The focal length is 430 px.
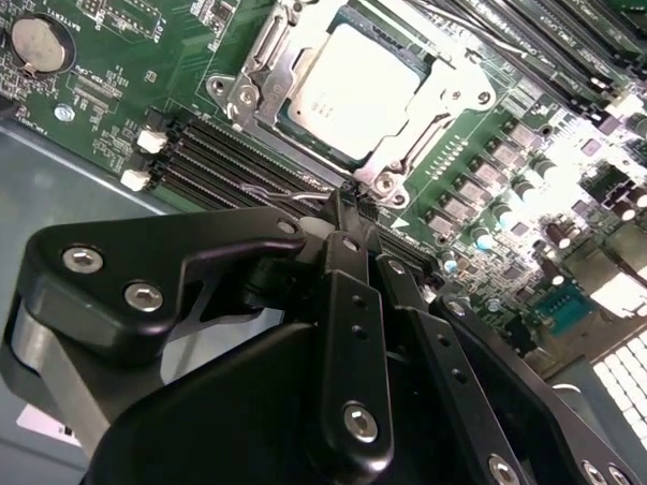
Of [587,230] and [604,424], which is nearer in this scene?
[604,424]

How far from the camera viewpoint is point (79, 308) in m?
0.07

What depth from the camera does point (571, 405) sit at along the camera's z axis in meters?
0.19

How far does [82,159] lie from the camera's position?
7.58 inches

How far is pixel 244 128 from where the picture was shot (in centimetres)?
18.2

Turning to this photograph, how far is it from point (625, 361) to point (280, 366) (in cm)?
18.6

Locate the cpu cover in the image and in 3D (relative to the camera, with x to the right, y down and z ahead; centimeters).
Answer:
(431, 112), at (4.4, -5.3, 17.2)

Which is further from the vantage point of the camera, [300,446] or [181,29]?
[181,29]

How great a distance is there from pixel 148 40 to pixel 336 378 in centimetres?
15.7

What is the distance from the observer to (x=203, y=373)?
0.07 m

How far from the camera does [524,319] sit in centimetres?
23.4

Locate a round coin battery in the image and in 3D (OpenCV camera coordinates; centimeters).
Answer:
[42, 43], at (-10.9, -7.7, 16.1)

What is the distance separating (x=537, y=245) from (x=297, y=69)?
142mm

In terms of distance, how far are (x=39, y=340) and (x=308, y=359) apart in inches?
1.84

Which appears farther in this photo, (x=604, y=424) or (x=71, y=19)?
(x=604, y=424)

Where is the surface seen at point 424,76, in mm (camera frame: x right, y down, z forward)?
(39, -65, 165)

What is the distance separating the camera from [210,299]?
103mm

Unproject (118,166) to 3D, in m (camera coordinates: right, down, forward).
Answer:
(-0.095, -0.035, 0.195)

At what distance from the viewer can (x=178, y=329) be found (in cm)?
9.1

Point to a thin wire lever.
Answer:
[309,195]
